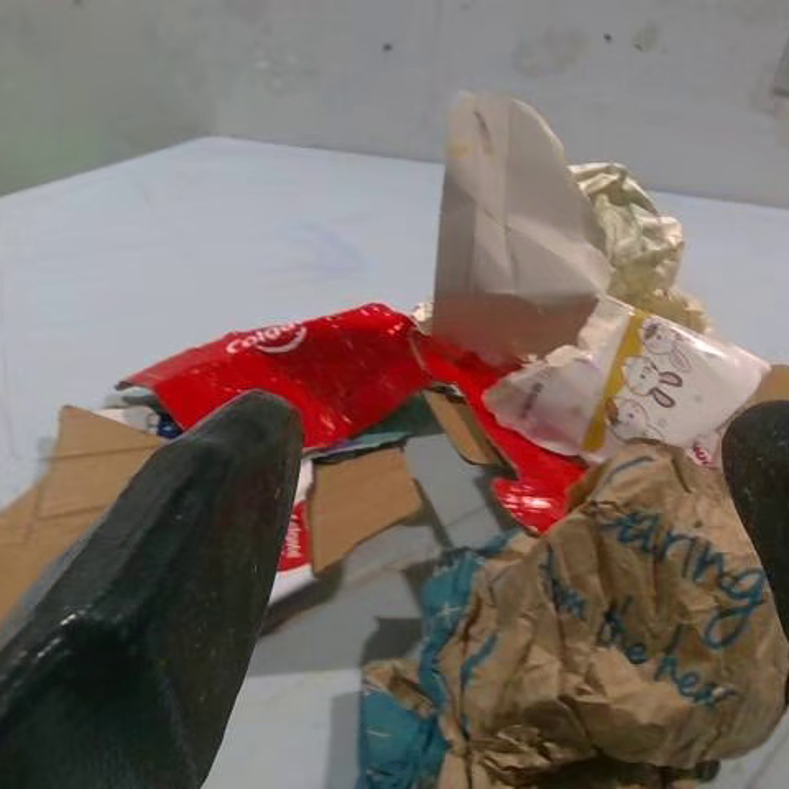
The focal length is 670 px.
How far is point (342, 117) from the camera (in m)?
0.86
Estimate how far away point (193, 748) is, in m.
0.07
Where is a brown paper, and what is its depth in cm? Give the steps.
Pixel: (365, 493)
Opposite edges: (309, 522), (411, 479)
Size in the image = √((411 − 309)² + (522 − 479)²) = 111 px
Real size ≈ 3.3 cm
Distance from the camera = focal length × real size ÷ size in the image = 670 × 3.3 ÷ 111 = 19.9 cm
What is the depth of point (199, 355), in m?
0.27
